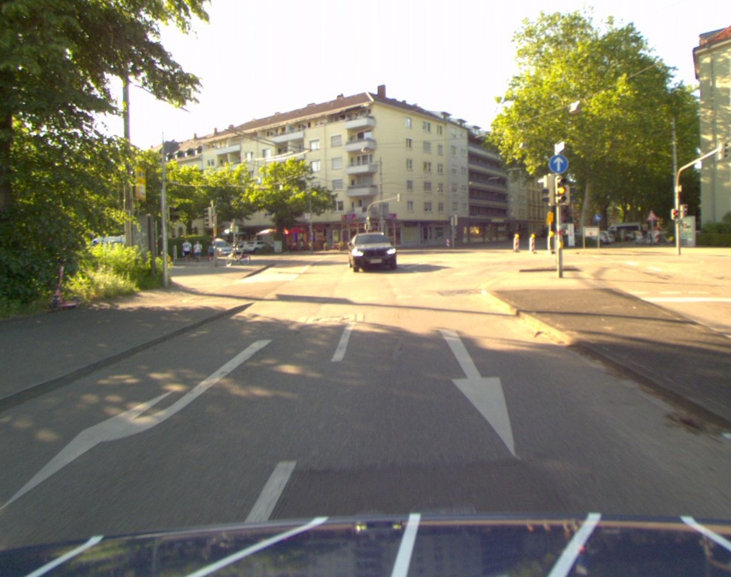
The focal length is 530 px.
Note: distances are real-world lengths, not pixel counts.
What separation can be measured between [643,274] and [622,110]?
30.3 meters

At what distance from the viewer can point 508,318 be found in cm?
806

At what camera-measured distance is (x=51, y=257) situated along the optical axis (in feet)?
46.8

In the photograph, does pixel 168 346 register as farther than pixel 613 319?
Yes

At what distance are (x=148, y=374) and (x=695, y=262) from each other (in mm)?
16380

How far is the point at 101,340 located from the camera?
9709 mm

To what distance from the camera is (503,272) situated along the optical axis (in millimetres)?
15118

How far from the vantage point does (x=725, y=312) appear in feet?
25.7

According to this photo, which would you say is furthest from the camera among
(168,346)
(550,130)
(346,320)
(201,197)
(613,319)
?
(201,197)

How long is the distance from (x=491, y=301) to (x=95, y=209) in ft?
39.0

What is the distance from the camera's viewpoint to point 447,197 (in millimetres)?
74004

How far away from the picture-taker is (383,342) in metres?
8.49

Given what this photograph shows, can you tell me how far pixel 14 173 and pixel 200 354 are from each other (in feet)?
30.4

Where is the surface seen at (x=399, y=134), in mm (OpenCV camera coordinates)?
(4385, -18811, 63244)

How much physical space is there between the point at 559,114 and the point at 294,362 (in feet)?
142

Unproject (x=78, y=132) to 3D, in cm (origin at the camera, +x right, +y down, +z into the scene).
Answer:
(-690, -386, 1350)

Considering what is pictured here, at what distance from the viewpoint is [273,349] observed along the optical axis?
8517mm

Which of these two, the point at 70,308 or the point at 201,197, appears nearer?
the point at 70,308

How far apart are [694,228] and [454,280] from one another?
33255mm

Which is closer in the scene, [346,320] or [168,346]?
[168,346]

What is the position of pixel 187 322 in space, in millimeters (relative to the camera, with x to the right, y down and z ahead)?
(-3584, 677, 11448)

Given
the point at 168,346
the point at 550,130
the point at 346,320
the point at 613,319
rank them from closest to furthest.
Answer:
the point at 613,319
the point at 168,346
the point at 346,320
the point at 550,130

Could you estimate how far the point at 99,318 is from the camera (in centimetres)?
1249
